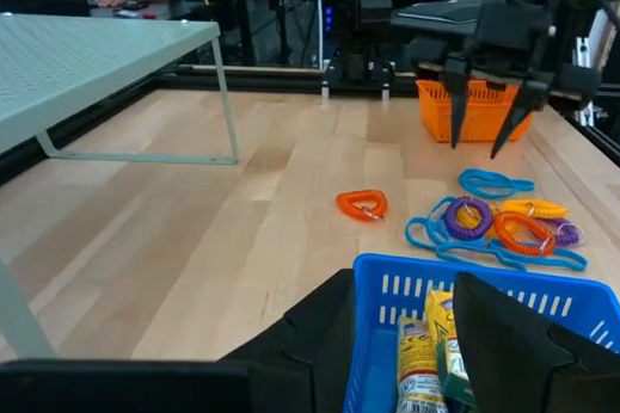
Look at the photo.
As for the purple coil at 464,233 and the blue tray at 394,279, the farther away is the purple coil.
